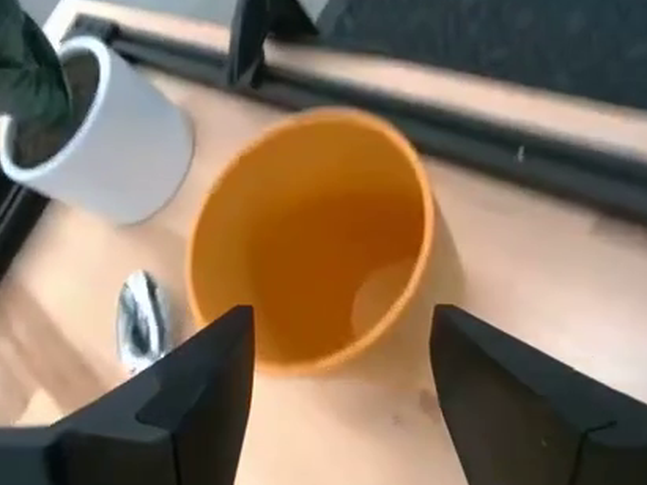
Question: Quick one: is the gripper right or left of the white plant pot at (x=103, y=131) in the frame?
Answer: right

Question: To get the white plant pot at (x=103, y=131) over to the small orange plastic cup at (x=314, y=235), would it have to go right or left in the image?
Answer: right

Question: Down or up: in the picture, where is the white plant pot at (x=103, y=131) compared with the small orange plastic cup at (x=314, y=235)?
Answer: up

